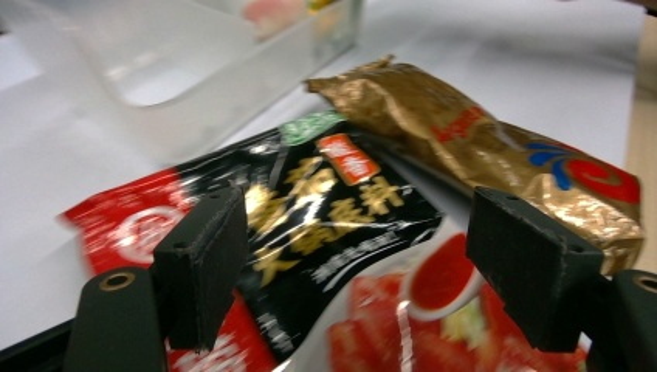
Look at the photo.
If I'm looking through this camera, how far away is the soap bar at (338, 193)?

Not visible

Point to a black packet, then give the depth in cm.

(326, 216), 15.8 centimeters

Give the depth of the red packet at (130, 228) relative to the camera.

Roughly 14.5 centimeters

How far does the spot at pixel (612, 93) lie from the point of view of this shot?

Roughly 27.0 centimeters

